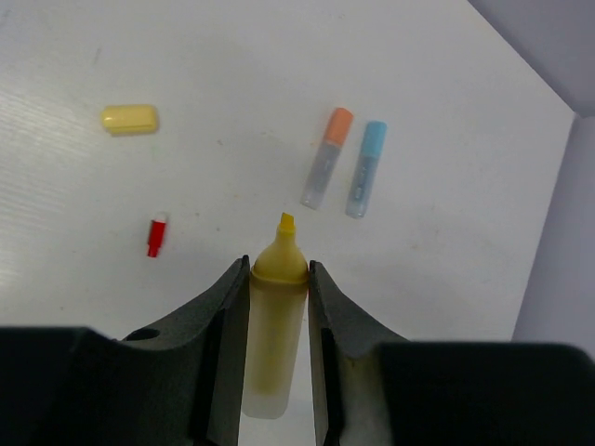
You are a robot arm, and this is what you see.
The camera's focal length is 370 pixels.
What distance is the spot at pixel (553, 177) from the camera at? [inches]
The depth is 26.0 in.
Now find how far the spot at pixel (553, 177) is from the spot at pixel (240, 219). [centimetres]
Just about 60.4 cm.
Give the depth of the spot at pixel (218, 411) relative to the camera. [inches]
Roughly 3.2 in.
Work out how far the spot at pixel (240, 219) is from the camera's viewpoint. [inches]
Estimated at 15.1 in.
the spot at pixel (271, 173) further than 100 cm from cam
no
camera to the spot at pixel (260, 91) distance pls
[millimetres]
Its depth is about 382 mm.
